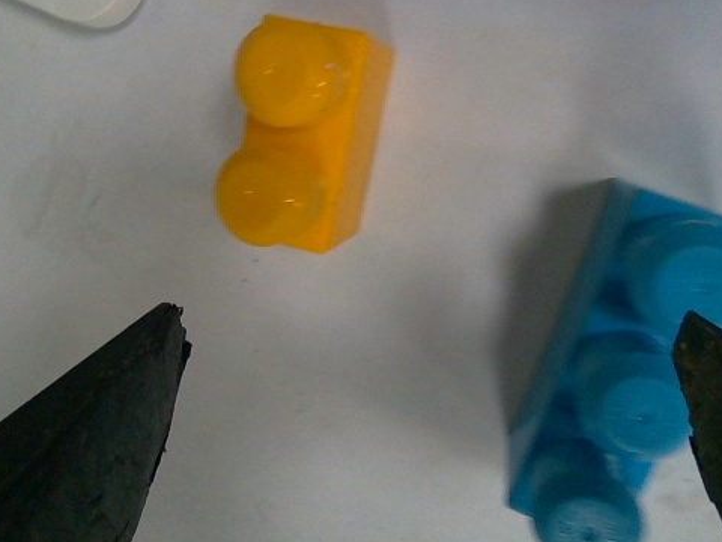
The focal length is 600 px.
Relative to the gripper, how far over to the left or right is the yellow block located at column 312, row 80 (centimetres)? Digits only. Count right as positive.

-2.5

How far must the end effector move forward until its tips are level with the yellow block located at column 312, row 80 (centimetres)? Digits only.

8.1

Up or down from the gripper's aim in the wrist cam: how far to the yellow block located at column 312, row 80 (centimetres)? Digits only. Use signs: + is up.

+1.7

